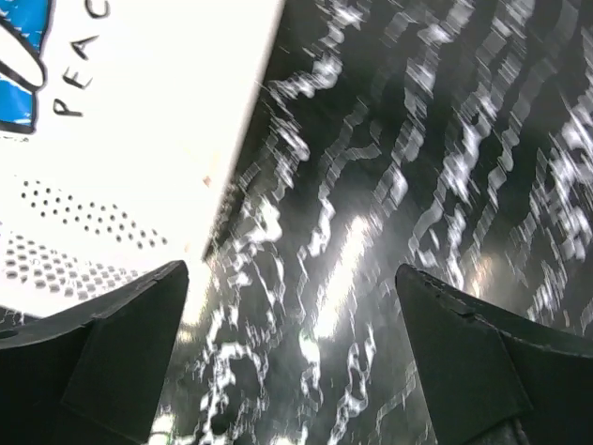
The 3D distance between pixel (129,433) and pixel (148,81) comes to 11.6 in.
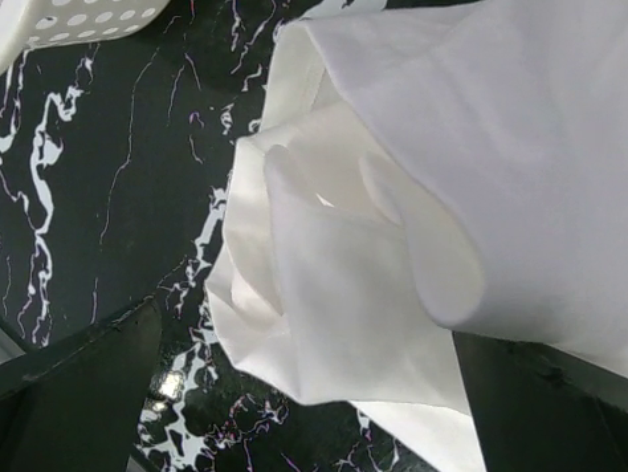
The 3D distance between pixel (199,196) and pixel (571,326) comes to 7.0 in.
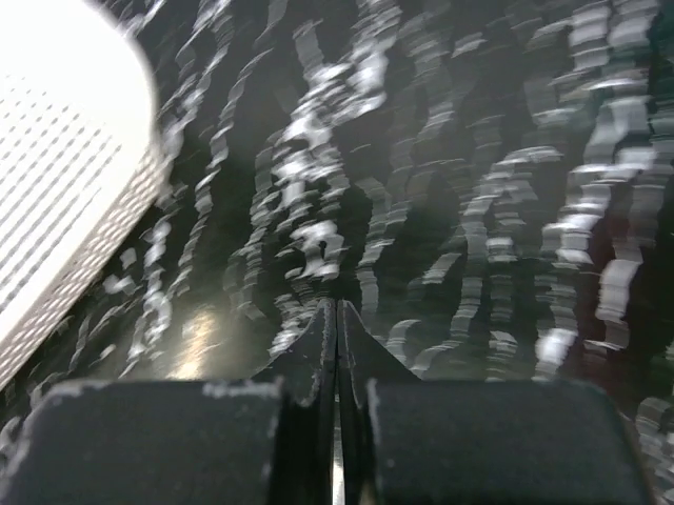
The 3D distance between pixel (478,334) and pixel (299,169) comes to 7.2 in.
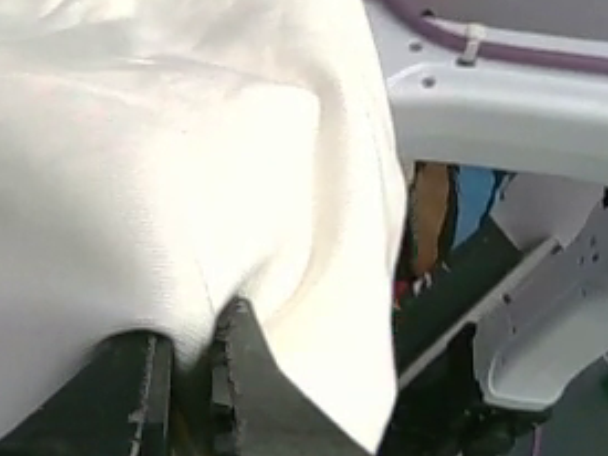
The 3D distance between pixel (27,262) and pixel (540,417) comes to 23.0 in.
